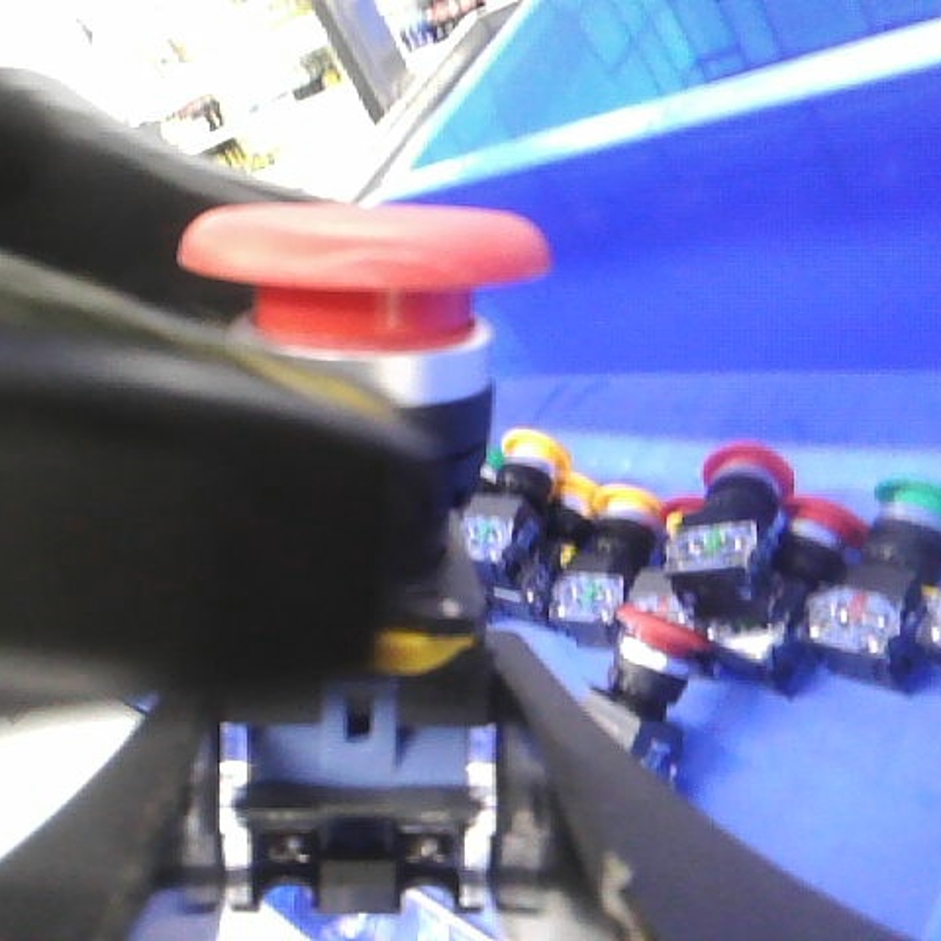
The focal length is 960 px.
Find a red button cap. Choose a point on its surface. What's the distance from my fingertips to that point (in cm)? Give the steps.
Where the fingertips would meet: at (361, 712), depth ≈ 11.7 cm
Red button cap: at (346, 275), depth ≈ 8.8 cm
Forward = object depth − fingertip depth = 8.8 − 11.7 = -2.9 cm
Right of the fingertips ≈ -0.2 cm
Down from the fingertips ≈ -4.8 cm
Distance = √(forward² + right² + down²) = √((-2.9)² + (-0.2)² + (-4.8)²) = 5.6 cm
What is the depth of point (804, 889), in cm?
6.6
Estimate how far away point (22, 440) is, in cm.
7.8
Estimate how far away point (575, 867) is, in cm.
7.2
